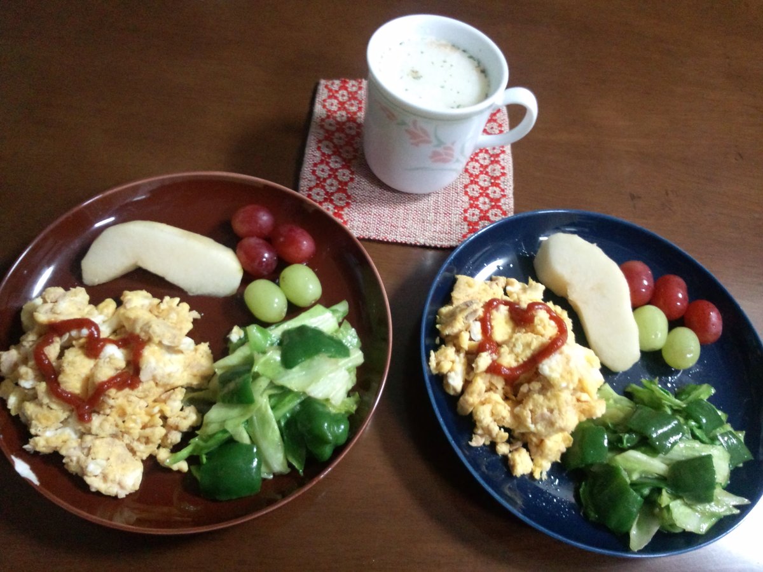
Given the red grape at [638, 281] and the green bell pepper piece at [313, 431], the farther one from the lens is the red grape.
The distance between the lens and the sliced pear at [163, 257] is 33 centimetres.
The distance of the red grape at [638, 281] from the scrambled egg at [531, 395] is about 10 centimetres.
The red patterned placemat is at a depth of 38 centimetres.
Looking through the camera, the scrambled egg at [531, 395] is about 32 centimetres away.
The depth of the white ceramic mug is 31 centimetres.
